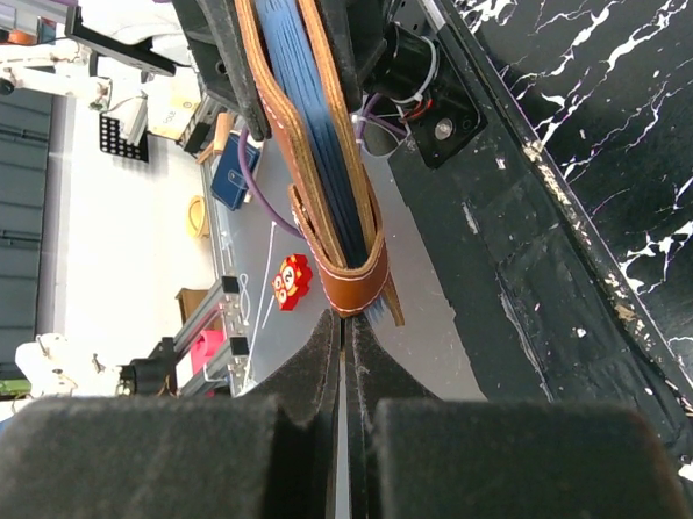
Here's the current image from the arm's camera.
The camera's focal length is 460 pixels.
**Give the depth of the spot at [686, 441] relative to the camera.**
approximately 26 cm

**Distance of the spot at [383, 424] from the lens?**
approximately 3 cm

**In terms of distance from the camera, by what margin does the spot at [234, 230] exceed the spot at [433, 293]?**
approximately 38 cm

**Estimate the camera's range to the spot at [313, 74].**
approximately 11 cm

